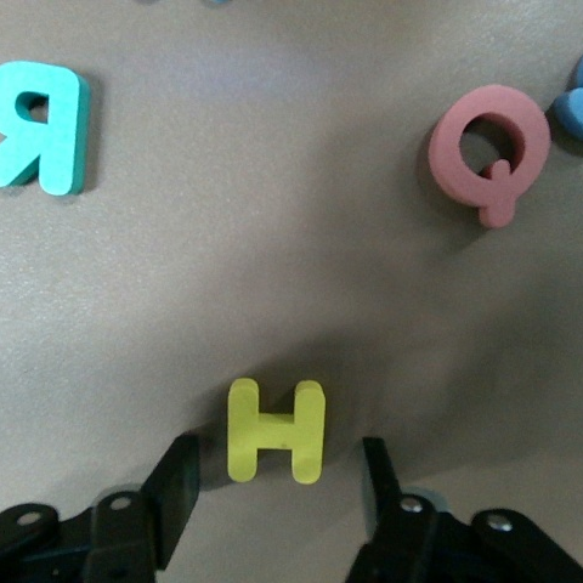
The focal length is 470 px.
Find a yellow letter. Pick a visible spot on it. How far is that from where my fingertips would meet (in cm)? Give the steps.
Where the fingertips would meet: pixel (280, 474), depth ≈ 16.4 cm
Yellow letter: pixel (253, 430), depth ≈ 14.2 cm
Forward = object depth - fingertip depth = 14.2 - 16.4 = -2.2 cm
Right of the fingertips ≈ -0.7 cm
Down from the fingertips ≈ -2.2 cm
Total distance = sqrt(forward^2 + right^2 + down^2) = sqrt((-2.2)^2 + (-0.7)^2 + (-2.2)^2) = 3.2 cm
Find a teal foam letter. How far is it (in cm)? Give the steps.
Location: (51, 148)
Edge pixels: (30, 179), (39, 63)
Span in pixels = sqrt((39 - 30)^2 + (179 - 63)^2) = 116 px
True span ≈ 3.1 cm
Distance from the camera = focal length * true span / span in pixels = 470 * 3.1 / 116 = 12.6 cm
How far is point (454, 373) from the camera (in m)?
0.148
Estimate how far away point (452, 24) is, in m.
0.131
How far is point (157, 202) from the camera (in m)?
0.137
